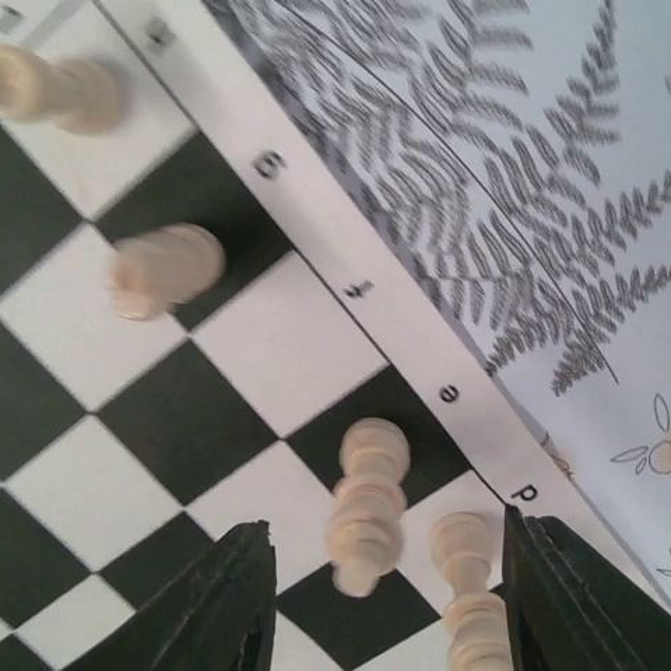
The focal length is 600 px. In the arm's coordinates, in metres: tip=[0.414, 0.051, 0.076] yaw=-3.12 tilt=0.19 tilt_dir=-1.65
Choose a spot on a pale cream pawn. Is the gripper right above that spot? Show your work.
Pale cream pawn: pixel (362, 537)
Where the gripper would land: (398, 405)
Gap right in the image ~ -0.007 m
Gap up in the image ~ -0.010 m
Image right, in the arm's axes = (cos(yaw), sin(yaw)) = (cos(-3.12), sin(-3.12)) = (-1.000, -0.022)
Image up, in the arm's axes = (-sin(yaw), cos(yaw)) = (0.022, -1.000)
Move = gap right * image right + gap up * image up = -0.007 * (-1.000, -0.022) + (-0.010) * (0.022, -1.000) = (0.007, 0.010) m
New position = tip + move = (0.414, 0.051) + (0.007, 0.010) = (0.421, 0.061) m
Length of the move = sqrt(0.007**2 + 0.010**2) = 0.012 m
Lined up (within 0.02 m)? 0.012 < 0.02, so yes
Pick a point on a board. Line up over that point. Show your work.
Board: pixel (42, 441)
Where the gripper would land: (398, 405)
Gap right in the image ~ -0.099 m
Gap up in the image ~ -0.011 m
Image right, in the arm's axes = (cos(yaw), sin(yaw)) = (cos(-3.12), sin(-3.12)) = (-1.000, -0.022)
Image up, in the arm's axes = (-sin(yaw), cos(yaw)) = (0.022, -1.000)
Move = gap right * image right + gap up * image up = -0.099 * (-1.000, -0.022) + (-0.011) * (0.022, -1.000) = (0.099, 0.013) m
New position = tip + move = (0.414, 0.051) + (0.099, 0.013) = (0.513, 0.064) m
Length of the move = sqrt(0.099**2 + 0.013**2) = 0.100 m
Already lined up (within 0.02 m)? 0.100 >= 0.02, so no
